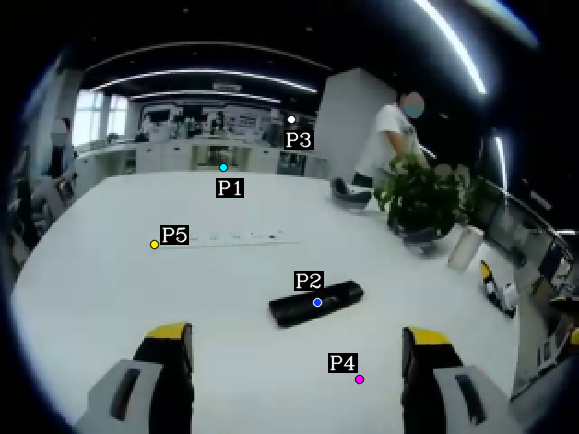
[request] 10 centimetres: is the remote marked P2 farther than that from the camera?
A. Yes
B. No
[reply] A
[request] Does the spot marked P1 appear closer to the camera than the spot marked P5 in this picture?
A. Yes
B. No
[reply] B
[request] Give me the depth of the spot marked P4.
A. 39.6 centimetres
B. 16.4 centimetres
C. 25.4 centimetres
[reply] B
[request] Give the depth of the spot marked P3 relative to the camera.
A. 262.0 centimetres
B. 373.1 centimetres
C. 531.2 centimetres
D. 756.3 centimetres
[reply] B
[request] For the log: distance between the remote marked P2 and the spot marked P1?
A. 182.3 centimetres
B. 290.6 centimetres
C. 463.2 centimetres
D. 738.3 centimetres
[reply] B
